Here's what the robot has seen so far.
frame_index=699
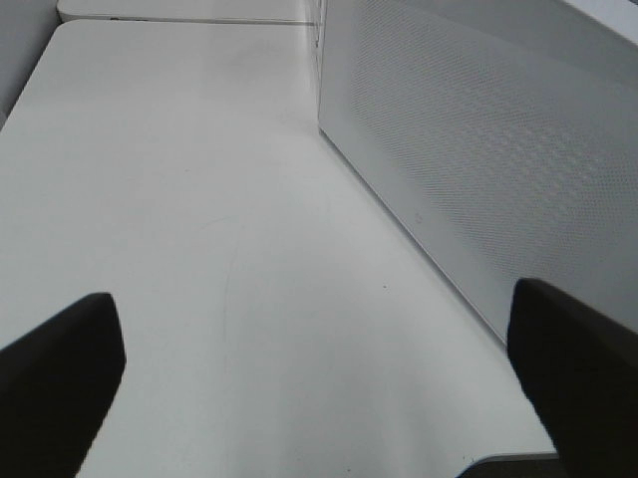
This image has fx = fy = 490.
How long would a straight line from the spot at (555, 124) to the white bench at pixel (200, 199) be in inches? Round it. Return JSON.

{"value_in": 13}

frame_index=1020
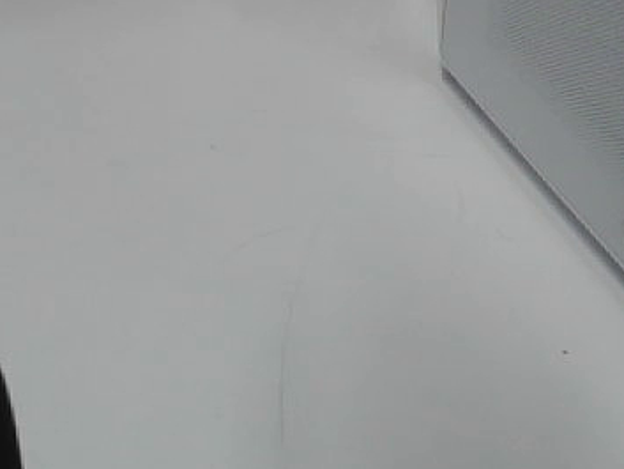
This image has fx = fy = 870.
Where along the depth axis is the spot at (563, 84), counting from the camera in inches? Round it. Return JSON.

{"value_in": 17}

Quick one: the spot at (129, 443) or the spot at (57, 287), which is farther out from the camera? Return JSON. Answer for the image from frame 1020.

{"value": "spot at (57, 287)"}

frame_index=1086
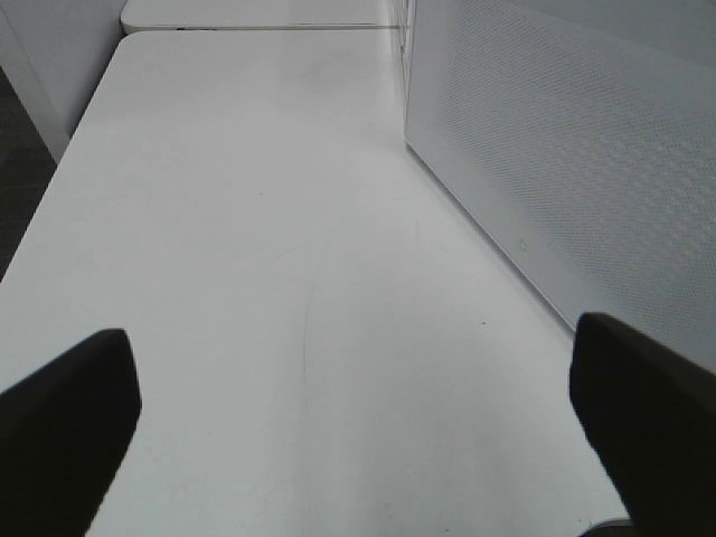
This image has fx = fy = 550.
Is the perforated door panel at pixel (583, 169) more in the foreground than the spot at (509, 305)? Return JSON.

{"value": true}

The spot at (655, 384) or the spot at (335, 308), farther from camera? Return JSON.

{"value": "spot at (335, 308)"}

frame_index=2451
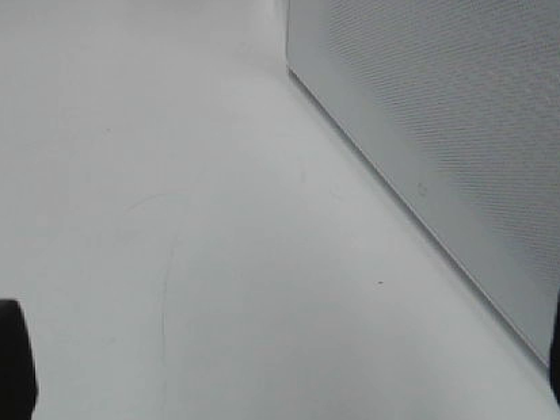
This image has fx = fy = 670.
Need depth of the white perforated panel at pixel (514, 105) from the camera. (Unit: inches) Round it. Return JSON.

{"value_in": 12}

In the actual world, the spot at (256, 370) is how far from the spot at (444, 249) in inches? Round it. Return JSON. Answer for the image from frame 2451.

{"value_in": 6}

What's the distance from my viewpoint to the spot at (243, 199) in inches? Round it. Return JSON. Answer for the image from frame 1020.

{"value_in": 20}

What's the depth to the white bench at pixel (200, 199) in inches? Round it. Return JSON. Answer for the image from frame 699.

{"value_in": 19}

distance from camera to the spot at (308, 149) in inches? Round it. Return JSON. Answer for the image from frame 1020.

{"value_in": 21}

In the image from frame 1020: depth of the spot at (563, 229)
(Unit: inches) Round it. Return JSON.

{"value_in": 18}

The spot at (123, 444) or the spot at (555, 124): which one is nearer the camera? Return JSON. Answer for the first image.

{"value": "spot at (555, 124)"}

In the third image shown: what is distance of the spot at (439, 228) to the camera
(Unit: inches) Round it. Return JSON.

{"value_in": 19}

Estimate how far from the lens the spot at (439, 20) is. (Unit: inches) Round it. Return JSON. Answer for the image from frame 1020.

{"value_in": 23}

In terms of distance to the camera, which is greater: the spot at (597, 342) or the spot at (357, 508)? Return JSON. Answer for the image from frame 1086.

{"value": "spot at (357, 508)"}

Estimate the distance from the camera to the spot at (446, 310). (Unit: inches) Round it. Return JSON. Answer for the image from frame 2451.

{"value_in": 16}

